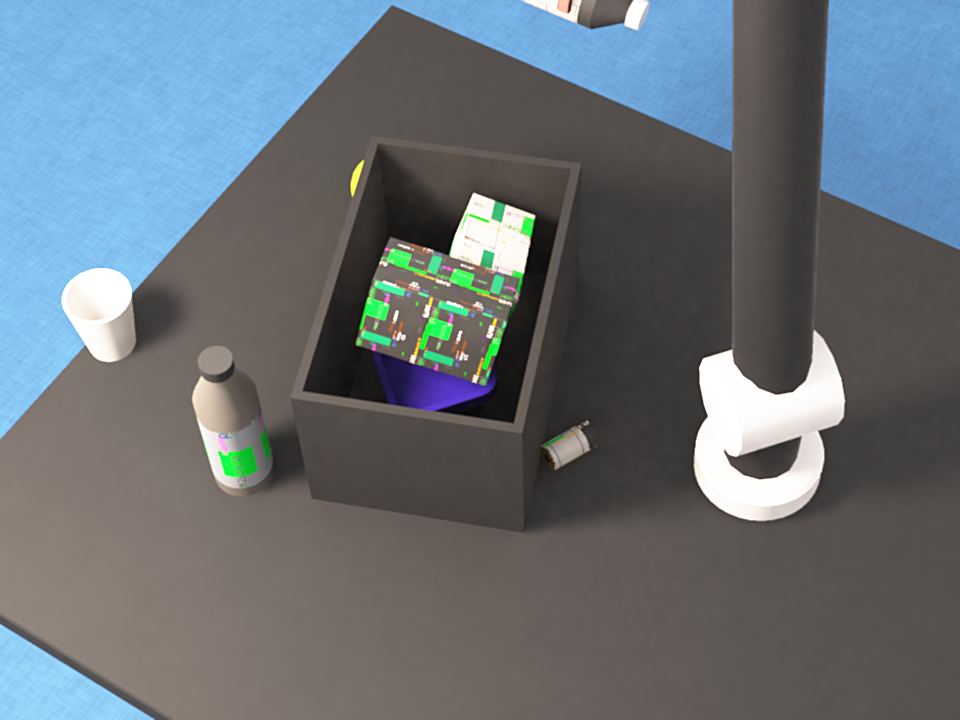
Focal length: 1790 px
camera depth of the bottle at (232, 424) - 5.1 feet.
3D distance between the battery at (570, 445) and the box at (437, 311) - 0.7 feet.
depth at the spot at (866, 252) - 5.9 feet.
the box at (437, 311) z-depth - 5.0 feet.
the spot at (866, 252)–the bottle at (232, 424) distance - 2.2 feet.
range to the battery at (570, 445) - 5.4 feet.
